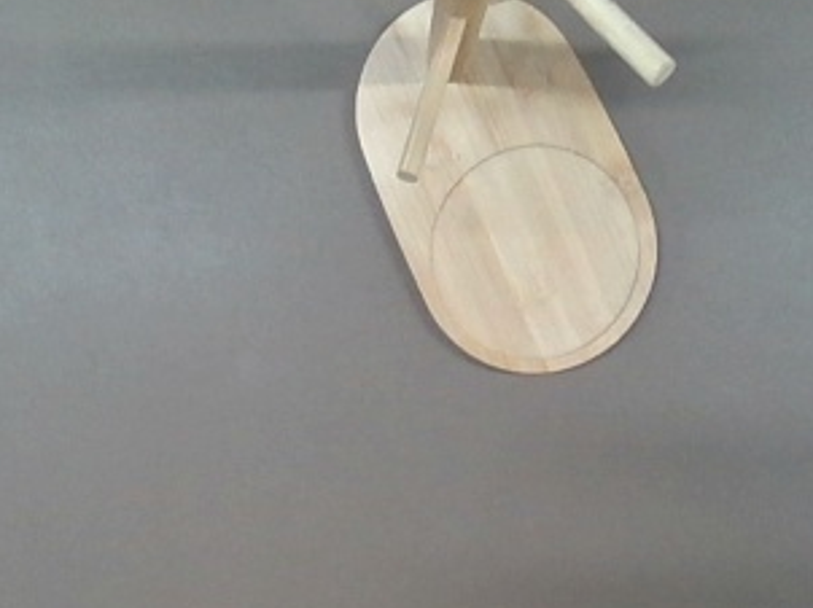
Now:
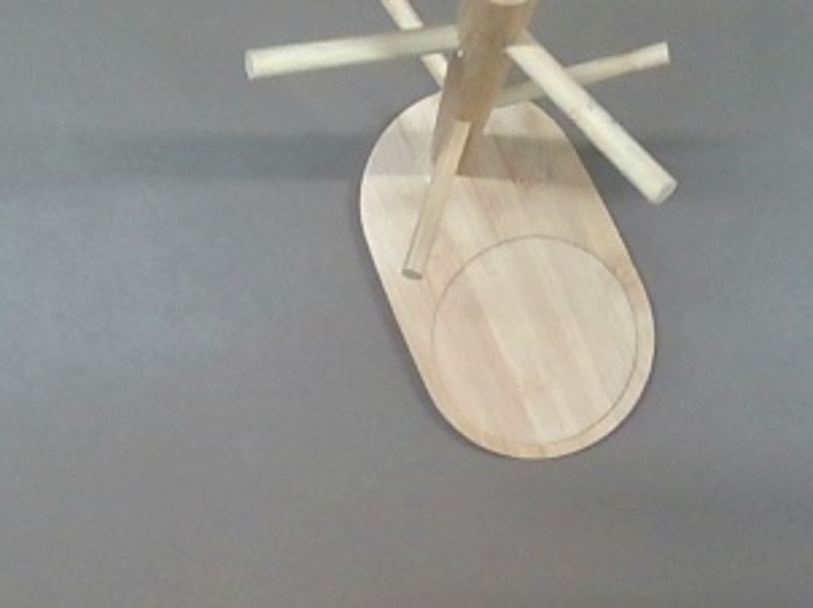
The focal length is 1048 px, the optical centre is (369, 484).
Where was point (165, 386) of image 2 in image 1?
[161, 304]
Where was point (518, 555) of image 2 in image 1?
[520, 471]
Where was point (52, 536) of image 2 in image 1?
[52, 459]
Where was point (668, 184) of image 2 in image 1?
[669, 64]
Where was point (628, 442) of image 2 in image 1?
[630, 355]
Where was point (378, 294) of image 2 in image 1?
[375, 207]
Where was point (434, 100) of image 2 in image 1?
[429, 3]
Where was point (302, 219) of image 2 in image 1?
[297, 131]
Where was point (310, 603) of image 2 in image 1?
[312, 523]
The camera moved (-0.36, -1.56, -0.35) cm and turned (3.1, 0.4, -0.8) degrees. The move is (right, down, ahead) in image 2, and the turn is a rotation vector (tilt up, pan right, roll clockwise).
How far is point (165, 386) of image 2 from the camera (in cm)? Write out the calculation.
Same point in image 1: (161, 304)
Lens distortion: small
Corrected for the turn = (161, 304) rotated by (-3.1, -0.4, 0.8) degrees = (157, 359)
Disparity in y = 359 − 386 = -27 px
Pixels from centre = 359 − 484 = -125 px
Depth = (focal length × move down − pixels from centre × move ahead) / disparity = (1048 × (-1.56) − (-125) × (-0.35)) / (-27) = (-1634.88 − 43.75) / (-27) = -1678.63 / (-27) = 62.2 cm
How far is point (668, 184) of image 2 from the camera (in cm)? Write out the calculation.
Same point in image 1: (669, 64)
Lens distortion: small
Corrected for the turn = (669, 64) rotated by (-3.1, -0.4, 0.8) degrees = (661, 133)
Disparity in y = 133 − 184 = -51 px
Pixels from centre = 133 − 484 = -351 px
Depth = (focal length × move down − pixels from centre × move ahead) / disparity = (1048 × (-1.56) − (-351) × (-0.35)) / (-51) = (-1634.88 − 122.85) / (-51) = -1757.73 / (-51) = 34.5 cm
